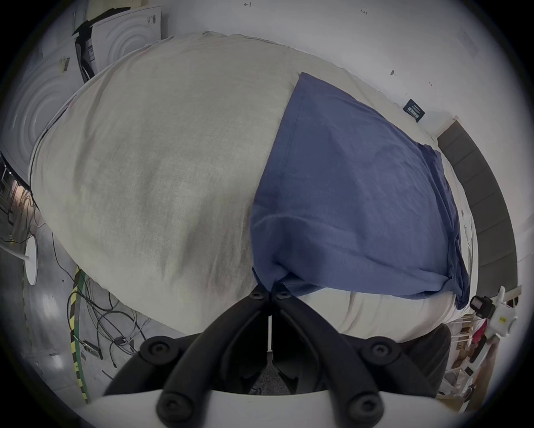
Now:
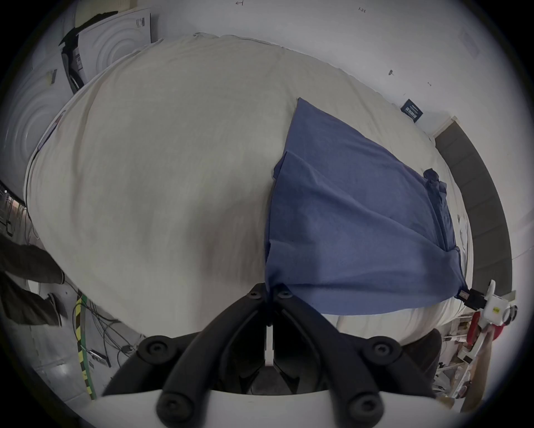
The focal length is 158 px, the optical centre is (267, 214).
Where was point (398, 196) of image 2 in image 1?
[401, 174]
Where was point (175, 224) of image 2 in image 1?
[177, 171]
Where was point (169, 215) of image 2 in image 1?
[172, 163]
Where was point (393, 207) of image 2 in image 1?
[397, 182]
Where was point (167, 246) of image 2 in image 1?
[166, 191]
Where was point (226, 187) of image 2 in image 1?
[231, 142]
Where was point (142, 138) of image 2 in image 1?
[153, 106]
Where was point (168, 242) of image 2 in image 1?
[167, 187]
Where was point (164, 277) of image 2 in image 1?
[156, 222]
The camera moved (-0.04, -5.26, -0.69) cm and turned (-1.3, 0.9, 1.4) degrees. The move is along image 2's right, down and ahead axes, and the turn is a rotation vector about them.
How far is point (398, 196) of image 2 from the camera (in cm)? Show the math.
Match in image 1: (401, 174)
Lens distortion: too large to triangulate
Depth ≈ 23.1 cm
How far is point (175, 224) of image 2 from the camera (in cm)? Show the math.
Match in image 1: (177, 171)
Lens distortion: too large to triangulate
Depth ≈ 13.9 cm
